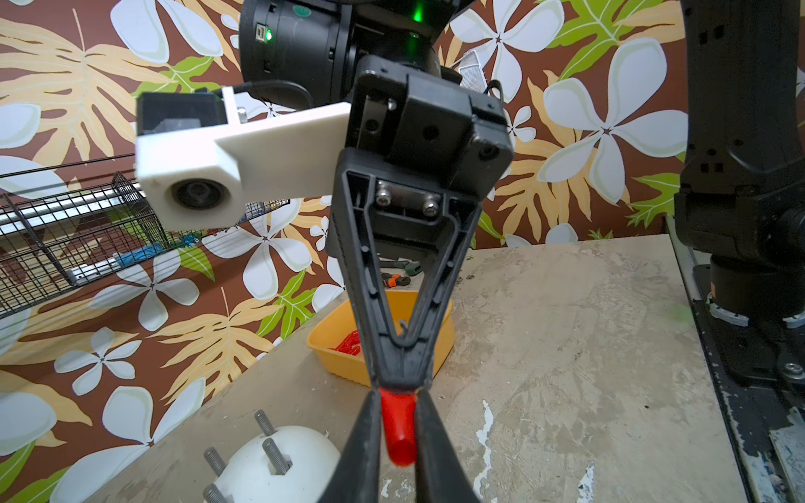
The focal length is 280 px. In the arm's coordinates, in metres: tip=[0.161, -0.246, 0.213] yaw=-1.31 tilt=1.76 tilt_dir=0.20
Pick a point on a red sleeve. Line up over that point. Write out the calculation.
Red sleeve: at (398, 429)
Where the gripper would land: (400, 406)
Gap right in the image: about 0.001 m
Gap up in the image: about -0.013 m
Image right, in the arm's axes = (cos(yaw), sin(yaw)) = (cos(-1.31), sin(-1.31)) = (0.258, -0.966)
Image up, in the arm's axes = (-sin(yaw), cos(yaw)) = (0.966, 0.258)
Move = gap right * image right + gap up * image up = 0.001 * (0.258, -0.966) + (-0.013) * (0.966, 0.258) = (-0.012, -0.004) m
New position = tip + move = (0.161, -0.246) + (-0.012, -0.004) = (0.149, -0.250) m
Distance to move = sqrt((-0.012)^2 + (-0.004)^2) = 0.013 m
Lined up to begin with (within 0.02 m)? 0.013 < 0.02, so yes
